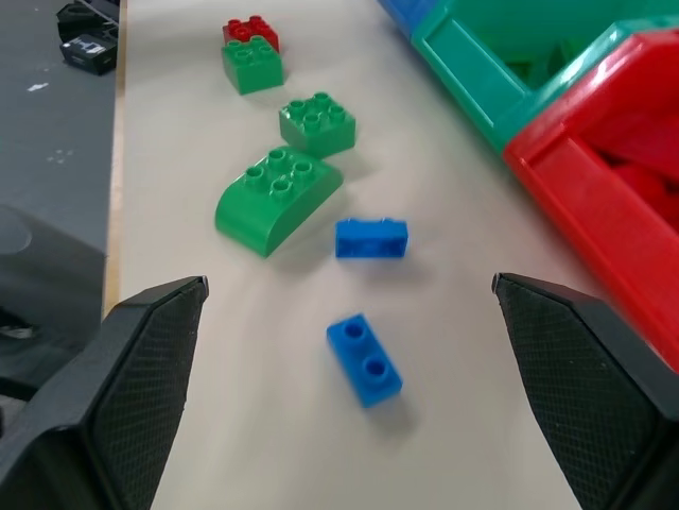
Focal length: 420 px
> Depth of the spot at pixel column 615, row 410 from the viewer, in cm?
6.2 cm
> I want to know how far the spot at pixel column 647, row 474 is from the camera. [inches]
2.3 in
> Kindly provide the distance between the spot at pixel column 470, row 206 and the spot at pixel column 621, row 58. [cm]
8.6 cm
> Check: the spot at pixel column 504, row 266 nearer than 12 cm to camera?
No
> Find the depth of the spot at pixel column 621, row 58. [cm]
16.3 cm
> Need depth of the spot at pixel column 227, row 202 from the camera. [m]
0.188 m
